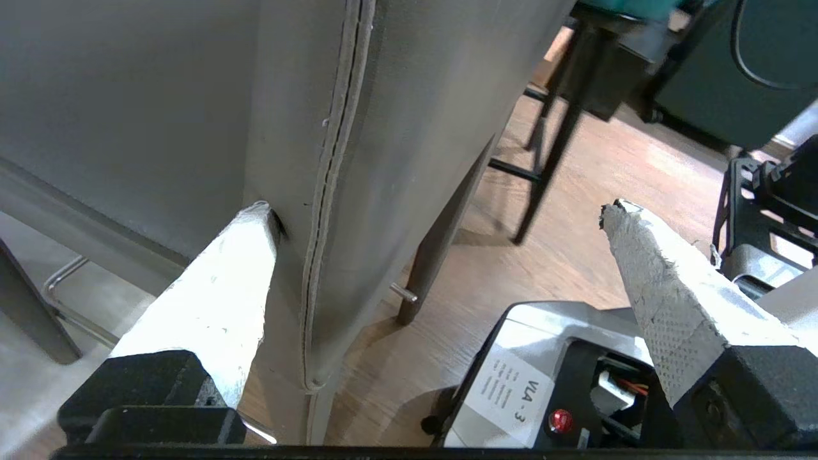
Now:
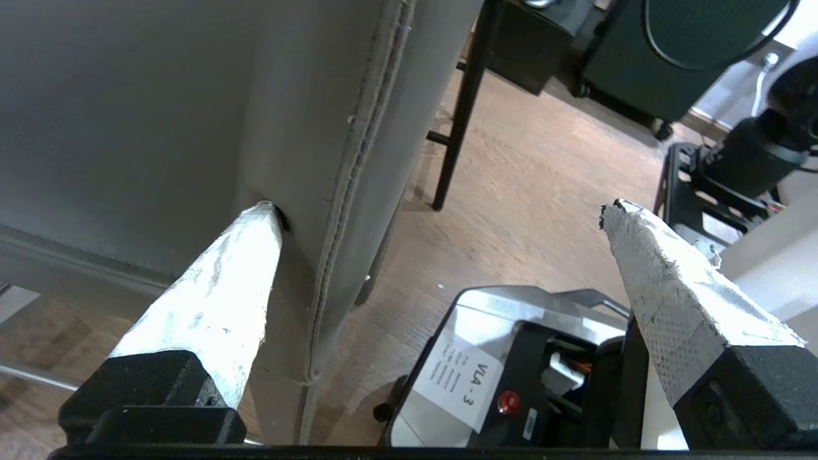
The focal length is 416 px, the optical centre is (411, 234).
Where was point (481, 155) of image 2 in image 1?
[556, 186]
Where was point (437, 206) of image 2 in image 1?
[518, 241]
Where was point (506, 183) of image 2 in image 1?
[583, 215]
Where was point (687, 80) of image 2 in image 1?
[773, 107]
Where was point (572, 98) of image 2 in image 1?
[642, 124]
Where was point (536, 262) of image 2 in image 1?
[622, 301]
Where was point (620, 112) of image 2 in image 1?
[692, 138]
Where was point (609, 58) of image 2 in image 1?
[688, 85]
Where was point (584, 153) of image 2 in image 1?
[659, 181]
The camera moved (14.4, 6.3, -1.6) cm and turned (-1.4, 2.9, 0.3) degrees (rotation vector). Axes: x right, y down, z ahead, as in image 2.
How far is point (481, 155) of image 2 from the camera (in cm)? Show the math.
Match in image 1: (556, 186)
Lens distortion: small
Corrected for the turn = (556, 186) rotated by (1.4, -2.9, -0.3) degrees = (533, 176)
Parallax in x = 533 - 481 = 52 px
Pixels from centre = 533 - 411 = 122 px
Depth = (focal length * move right - pixels from centre * move ahead) / parallax = (416 * 14.4 - 122 * (-1.6)) / 52 = (5990.4 - (-195.2)) / 52 = 6185.6 / 52 = 119.0 cm
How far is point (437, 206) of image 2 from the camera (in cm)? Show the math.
Match in image 1: (518, 241)
Lens distortion: small
Corrected for the turn = (518, 241) rotated by (1.4, -2.9, -0.3) degrees = (496, 230)
Parallax in x = 496 - 437 = 59 px
Pixels from centre = 496 - 411 = 85 px
Depth = (focal length * move right - pixels from centre * move ahead) / parallax = (416 * 14.4 - 85 * (-1.6)) / 59 = (5990.4 - (-136)) / 59 = 6126.4 / 59 = 103.8 cm
